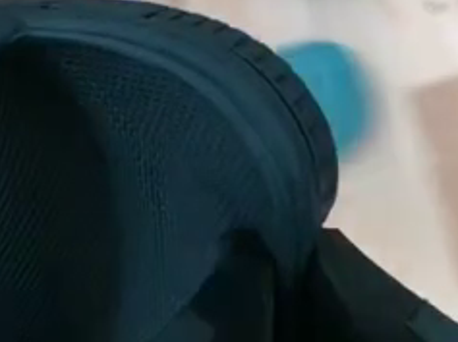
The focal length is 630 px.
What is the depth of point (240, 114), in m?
0.096
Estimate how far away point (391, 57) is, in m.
0.421
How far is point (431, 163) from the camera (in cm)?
39.9
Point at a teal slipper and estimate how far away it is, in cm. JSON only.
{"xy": [321, 62], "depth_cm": 41.0}
